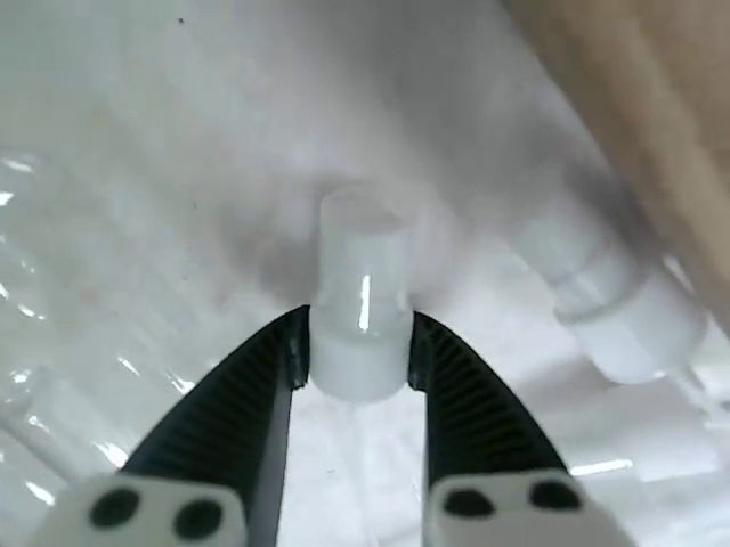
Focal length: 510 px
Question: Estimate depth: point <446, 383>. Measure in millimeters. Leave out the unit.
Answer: 108

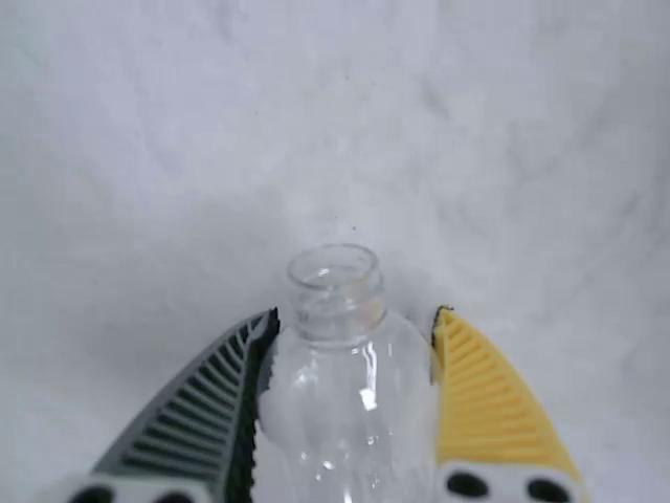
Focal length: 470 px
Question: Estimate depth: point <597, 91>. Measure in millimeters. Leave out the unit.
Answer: 114

